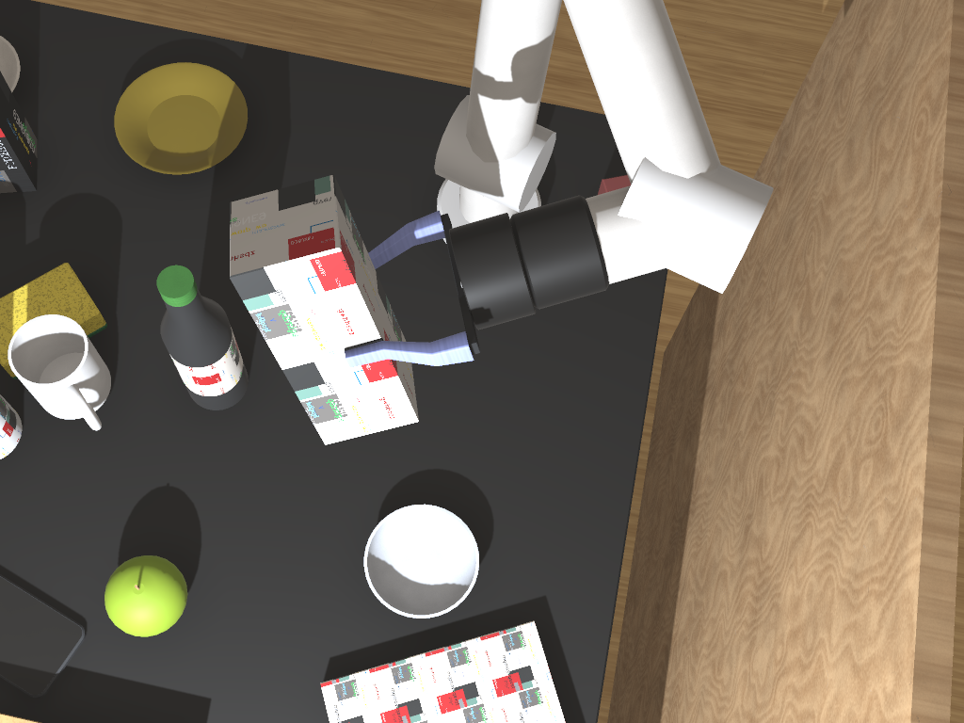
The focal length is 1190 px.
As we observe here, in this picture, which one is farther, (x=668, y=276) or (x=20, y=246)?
(x=668, y=276)

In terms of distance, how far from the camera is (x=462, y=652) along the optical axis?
1085 millimetres

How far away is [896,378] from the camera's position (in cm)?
74.2

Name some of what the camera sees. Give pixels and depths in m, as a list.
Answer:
- bottle (200,342): 1.041 m
- box (320,307): 0.818 m

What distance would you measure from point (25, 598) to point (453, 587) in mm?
392

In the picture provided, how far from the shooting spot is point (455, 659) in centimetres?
108.2

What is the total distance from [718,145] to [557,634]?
119.0 cm

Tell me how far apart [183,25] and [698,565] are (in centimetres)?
138.5

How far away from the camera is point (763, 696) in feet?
2.949

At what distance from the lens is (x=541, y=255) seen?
0.835 m

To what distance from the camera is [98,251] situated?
1.238 m

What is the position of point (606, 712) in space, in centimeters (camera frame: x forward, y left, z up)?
(170.4, -17.8, -50.0)

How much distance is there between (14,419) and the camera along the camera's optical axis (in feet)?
3.728

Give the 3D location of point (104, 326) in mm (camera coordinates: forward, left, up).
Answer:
(1202, 379, 36)

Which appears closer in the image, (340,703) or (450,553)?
(340,703)

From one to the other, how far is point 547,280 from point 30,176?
66.5 centimetres

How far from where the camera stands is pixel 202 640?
109.8cm

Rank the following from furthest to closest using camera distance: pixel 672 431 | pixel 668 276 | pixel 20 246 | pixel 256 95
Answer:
pixel 668 276
pixel 672 431
pixel 256 95
pixel 20 246
